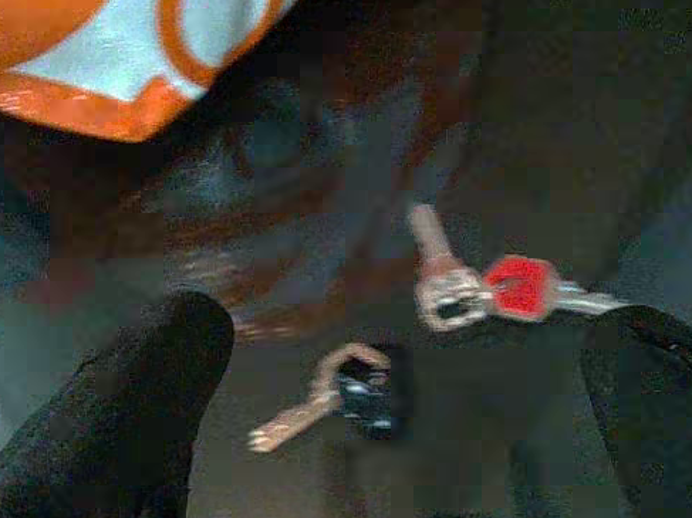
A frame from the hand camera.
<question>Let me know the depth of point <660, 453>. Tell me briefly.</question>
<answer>0.075 m.</answer>
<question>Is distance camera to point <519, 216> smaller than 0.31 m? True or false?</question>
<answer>true</answer>
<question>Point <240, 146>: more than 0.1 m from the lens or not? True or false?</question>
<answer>true</answer>
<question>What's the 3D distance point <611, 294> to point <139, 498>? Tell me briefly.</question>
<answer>~0.149 m</answer>
